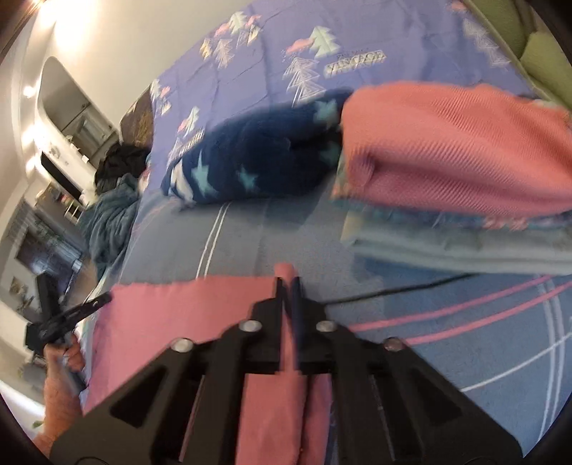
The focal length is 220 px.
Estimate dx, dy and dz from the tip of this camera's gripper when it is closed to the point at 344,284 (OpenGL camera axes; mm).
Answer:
(38, -3, -15)

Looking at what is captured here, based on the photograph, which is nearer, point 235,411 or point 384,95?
point 235,411

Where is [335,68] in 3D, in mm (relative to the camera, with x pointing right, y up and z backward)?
(128, 412, -454)

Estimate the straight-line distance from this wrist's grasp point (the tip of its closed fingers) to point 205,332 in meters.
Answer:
0.094

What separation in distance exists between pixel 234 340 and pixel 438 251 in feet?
0.395

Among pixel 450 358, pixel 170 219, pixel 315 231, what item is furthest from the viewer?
pixel 170 219

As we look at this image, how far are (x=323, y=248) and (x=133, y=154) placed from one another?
1.242 m

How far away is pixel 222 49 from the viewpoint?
0.677 m

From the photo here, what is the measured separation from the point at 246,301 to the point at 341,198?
105mm

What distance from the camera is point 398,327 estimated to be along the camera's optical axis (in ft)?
0.359

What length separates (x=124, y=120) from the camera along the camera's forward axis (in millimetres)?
1049

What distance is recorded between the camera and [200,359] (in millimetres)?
64

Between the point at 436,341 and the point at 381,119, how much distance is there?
0.124m

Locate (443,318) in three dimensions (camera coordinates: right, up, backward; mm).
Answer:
(94, -55, -98)

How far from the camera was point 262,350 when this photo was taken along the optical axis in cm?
7.0

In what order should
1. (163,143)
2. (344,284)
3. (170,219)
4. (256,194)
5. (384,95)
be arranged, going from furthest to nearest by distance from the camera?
(163,143), (170,219), (256,194), (344,284), (384,95)

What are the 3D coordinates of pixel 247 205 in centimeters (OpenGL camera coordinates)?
(-4.6, 2.5, -25.6)

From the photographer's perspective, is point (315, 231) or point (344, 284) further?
point (315, 231)

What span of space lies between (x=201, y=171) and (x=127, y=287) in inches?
9.47

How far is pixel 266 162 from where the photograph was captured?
190 millimetres

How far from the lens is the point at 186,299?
0.655 ft

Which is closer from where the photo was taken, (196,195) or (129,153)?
(196,195)

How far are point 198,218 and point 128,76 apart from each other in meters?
1.458

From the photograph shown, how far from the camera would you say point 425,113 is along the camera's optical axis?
0.082 m

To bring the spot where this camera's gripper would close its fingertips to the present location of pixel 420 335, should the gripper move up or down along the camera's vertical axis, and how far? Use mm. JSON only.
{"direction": "down", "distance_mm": 27}

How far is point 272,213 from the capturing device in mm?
226

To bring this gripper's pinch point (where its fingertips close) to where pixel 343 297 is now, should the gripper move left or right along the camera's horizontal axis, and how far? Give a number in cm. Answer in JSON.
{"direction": "right", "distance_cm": 3.7}
